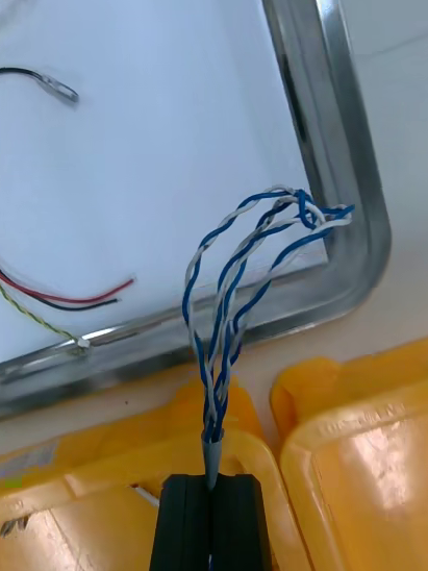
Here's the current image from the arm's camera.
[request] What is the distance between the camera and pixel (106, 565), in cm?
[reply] 27.6 centimetres
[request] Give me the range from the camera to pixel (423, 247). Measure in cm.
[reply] 23.2 centimetres
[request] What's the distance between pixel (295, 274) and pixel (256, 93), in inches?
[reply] 3.8 inches
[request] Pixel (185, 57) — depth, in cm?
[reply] 20.2 centimetres
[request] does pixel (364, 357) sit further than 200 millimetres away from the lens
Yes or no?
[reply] Yes
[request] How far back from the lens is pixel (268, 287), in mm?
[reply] 227 millimetres
